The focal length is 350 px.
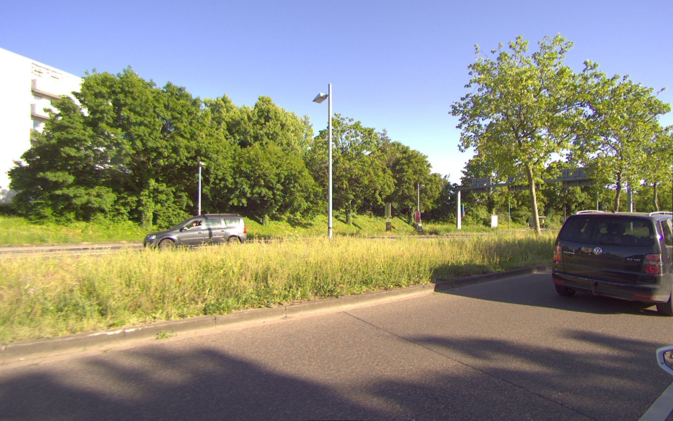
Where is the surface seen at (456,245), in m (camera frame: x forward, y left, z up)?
(10.08, -3.45, -0.91)

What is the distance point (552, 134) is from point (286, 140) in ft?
111

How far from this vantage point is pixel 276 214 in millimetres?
38053

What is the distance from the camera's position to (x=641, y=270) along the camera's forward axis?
4983 mm

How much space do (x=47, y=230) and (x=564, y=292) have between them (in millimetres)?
32280

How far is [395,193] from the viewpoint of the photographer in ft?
153

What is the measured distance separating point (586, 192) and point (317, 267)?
3481 inches

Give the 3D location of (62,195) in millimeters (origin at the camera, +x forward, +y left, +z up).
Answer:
(26754, 21445, 1321)

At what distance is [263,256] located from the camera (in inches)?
263

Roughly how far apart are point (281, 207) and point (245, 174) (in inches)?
339

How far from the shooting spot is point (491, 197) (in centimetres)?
6321

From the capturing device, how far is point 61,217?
88.7 ft

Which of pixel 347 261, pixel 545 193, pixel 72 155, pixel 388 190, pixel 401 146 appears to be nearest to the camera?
pixel 347 261

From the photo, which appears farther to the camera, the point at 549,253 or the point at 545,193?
the point at 545,193

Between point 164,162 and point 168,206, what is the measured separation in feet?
12.6

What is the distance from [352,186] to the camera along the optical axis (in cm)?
4426

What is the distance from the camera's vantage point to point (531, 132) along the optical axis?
17586 millimetres

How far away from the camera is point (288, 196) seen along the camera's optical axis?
132 ft

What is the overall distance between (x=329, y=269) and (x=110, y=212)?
29870 millimetres

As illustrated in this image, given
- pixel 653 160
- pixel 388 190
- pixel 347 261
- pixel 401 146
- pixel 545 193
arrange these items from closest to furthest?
pixel 347 261, pixel 653 160, pixel 388 190, pixel 401 146, pixel 545 193

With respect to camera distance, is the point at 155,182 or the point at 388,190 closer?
the point at 155,182

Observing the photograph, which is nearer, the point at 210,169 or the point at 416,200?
the point at 210,169

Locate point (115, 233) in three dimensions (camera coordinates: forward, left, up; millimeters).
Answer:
(25245, 16375, -1458)
